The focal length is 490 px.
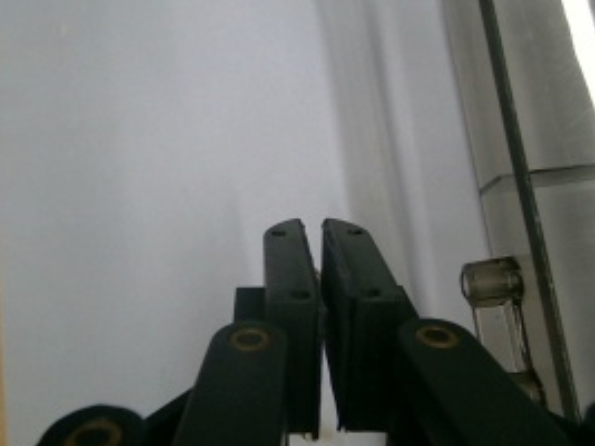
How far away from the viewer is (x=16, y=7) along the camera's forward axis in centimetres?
16.7

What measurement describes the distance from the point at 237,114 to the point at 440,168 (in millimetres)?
69

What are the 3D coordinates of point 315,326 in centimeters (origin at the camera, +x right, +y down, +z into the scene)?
(0.3, 1.6, 7.5)

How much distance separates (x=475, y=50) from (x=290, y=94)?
2.52 inches

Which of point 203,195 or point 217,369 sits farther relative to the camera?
point 203,195

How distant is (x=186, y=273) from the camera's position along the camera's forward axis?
15.4cm

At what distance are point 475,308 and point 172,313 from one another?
0.296ft

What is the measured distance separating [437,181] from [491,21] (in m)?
0.060

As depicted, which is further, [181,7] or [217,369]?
[181,7]

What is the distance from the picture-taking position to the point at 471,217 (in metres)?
0.158

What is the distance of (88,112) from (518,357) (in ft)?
0.484

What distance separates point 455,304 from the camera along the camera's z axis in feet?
0.505

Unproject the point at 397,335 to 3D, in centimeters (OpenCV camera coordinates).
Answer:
(1.4, 1.6, 7.0)

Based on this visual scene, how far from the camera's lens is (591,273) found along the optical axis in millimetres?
156

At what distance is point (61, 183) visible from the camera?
0.519 ft

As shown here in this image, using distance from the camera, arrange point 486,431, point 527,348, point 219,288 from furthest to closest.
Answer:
point 219,288 > point 527,348 > point 486,431

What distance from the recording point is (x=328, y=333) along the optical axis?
88 mm

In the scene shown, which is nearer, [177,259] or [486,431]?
[486,431]

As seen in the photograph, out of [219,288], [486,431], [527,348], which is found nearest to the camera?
[486,431]

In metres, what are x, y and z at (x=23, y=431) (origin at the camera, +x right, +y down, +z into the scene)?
(-0.086, 0.066, 0.147)

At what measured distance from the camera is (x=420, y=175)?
16.0cm

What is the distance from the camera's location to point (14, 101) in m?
0.162
